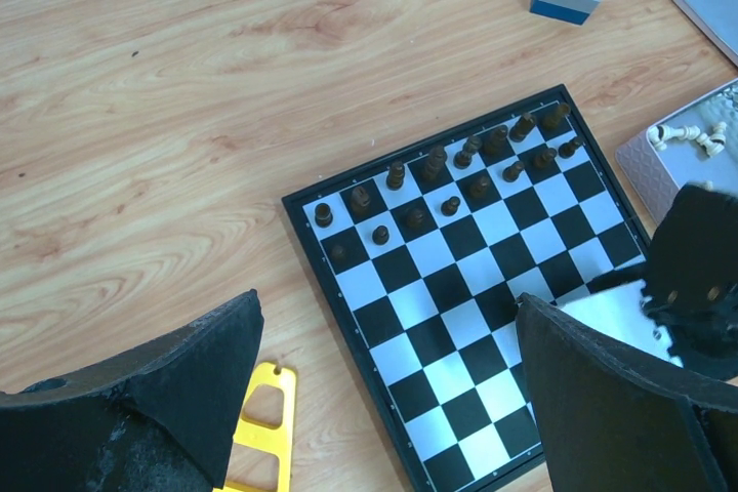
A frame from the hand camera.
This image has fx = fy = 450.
- To grab the black-and-white checked board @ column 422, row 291, do I steer left or right?
- right
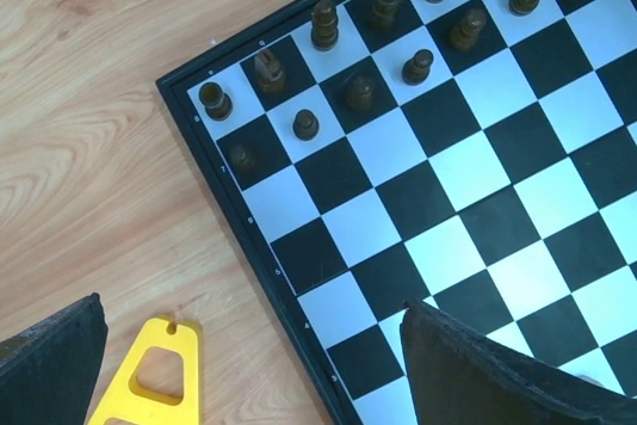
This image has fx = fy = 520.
- To grab the black-and-white checked board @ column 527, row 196, do I steer left or right?
- right
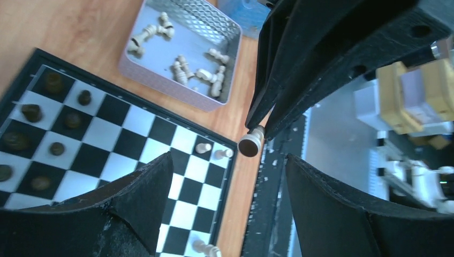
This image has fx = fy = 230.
- To grab the black-and-white checked board @ column 128, row 131, do I steer left or right?
- left
